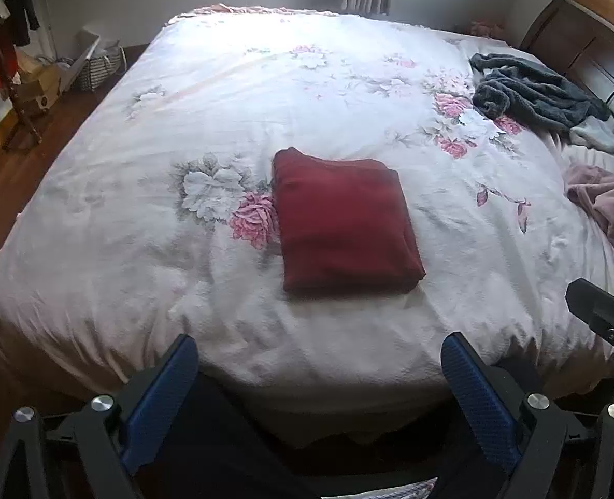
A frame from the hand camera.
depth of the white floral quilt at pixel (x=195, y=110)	737 millimetres
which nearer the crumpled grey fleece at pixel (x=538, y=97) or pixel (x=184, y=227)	pixel (x=184, y=227)
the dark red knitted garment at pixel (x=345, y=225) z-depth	518 millimetres
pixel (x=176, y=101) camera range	760 millimetres
